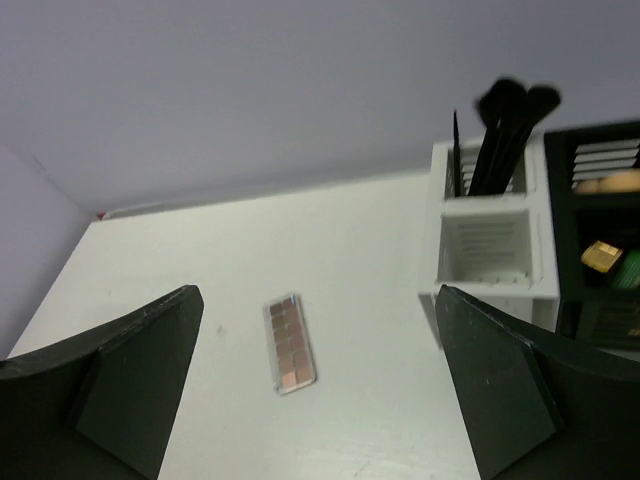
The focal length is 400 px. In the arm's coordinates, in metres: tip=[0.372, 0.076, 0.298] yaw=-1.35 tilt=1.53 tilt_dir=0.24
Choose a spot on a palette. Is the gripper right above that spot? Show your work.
Palette: pixel (287, 339)
Where the gripper would land: (444, 444)
Error right in the picture ≈ -0.168 m
Error up in the picture ≈ 0.131 m
Picture right, in the arm's axes = (cos(yaw), sin(yaw)) = (cos(-1.35), sin(-1.35)) = (0.219, -0.976)
Picture up, in the arm's axes = (-sin(yaw), cos(yaw)) = (0.976, 0.219)
Move = error right · picture right + error up · picture up = -0.168 · (0.219, -0.976) + 0.131 · (0.976, 0.219) = (0.091, 0.193) m
Target = tip + move = (0.372, 0.076) + (0.091, 0.193) = (0.463, 0.269) m
Distance to move = √(0.091² + 0.193²) = 0.213 m
Lined up (within 0.02 m)? 0.213 ≥ 0.02, so no
